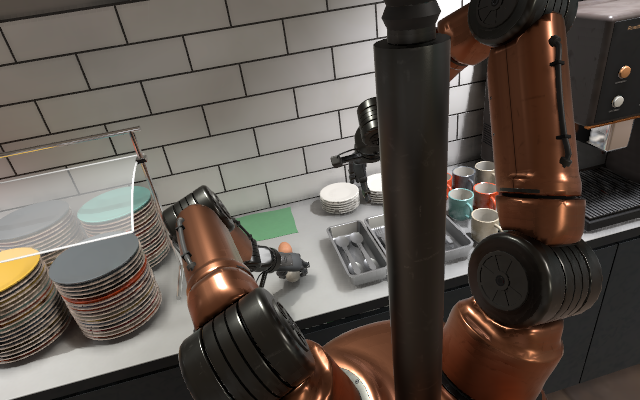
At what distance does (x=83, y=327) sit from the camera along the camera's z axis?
1.047 metres

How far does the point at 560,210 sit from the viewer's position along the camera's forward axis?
44.6 cm

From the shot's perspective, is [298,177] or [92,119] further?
[298,177]

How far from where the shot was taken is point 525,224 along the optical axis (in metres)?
0.465

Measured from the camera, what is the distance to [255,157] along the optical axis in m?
1.461

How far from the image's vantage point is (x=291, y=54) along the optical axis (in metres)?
1.329

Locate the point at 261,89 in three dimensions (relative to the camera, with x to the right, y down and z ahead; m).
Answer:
(-0.191, -0.361, 1.356)

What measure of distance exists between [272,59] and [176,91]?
0.318 m

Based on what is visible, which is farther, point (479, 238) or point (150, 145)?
point (150, 145)

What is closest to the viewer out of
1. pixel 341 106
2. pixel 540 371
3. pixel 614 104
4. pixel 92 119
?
pixel 540 371

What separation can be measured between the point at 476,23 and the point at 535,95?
12.3 centimetres

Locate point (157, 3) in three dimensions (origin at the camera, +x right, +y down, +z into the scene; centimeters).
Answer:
(-46.1, -55.8, 117.7)

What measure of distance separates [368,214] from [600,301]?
0.816m

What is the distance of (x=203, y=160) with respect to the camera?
4.657ft

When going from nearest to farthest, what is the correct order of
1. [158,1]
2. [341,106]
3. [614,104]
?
[614,104] → [158,1] → [341,106]

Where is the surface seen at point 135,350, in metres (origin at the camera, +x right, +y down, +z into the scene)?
(-0.460, 0.375, 1.033)

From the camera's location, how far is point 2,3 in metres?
1.101

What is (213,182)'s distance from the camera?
1.465 meters

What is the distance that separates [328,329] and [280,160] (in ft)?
2.068

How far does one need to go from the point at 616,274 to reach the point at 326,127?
41.74 inches

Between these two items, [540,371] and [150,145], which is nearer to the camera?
[540,371]

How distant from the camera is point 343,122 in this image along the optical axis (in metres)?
1.477

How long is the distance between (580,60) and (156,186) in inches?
52.05
